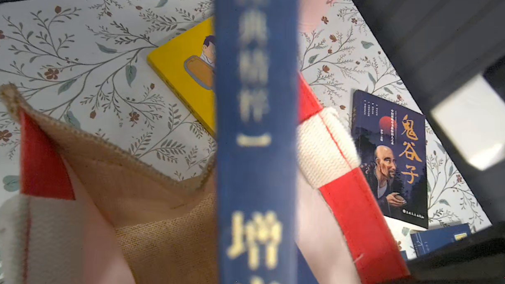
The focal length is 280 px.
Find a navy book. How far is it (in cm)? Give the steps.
Location: (389, 135)
Endpoints: (387, 100), (391, 217)
Size in the image = √((391 − 387)² + (217 − 100)²) = 117 px
True size ≈ 20.5 cm
Depth = focal length × true size ÷ size in the image = 280 × 20.5 ÷ 117 = 49.1 cm
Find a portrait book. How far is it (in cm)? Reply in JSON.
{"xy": [183, 61], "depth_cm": 39.7}
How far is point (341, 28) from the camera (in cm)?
54.7
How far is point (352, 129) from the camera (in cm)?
47.3
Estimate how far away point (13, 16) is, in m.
0.351
